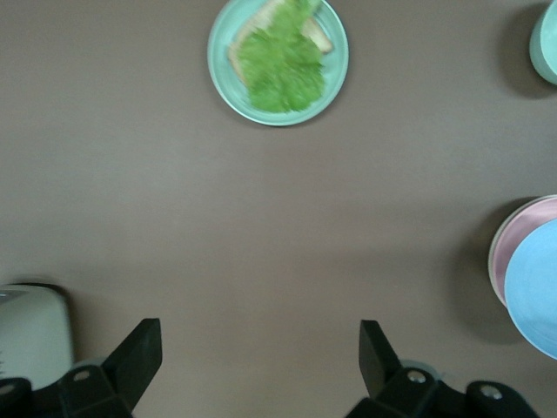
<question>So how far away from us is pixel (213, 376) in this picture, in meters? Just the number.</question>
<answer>0.548</answer>
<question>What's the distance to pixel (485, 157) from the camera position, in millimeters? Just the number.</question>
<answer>505</answer>
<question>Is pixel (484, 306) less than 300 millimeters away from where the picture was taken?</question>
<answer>no</answer>
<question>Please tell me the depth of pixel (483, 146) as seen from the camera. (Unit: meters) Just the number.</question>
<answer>0.504</answer>
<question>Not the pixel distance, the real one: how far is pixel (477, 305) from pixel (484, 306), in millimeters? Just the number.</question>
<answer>11</answer>
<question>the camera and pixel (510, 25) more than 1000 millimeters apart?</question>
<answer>no</answer>
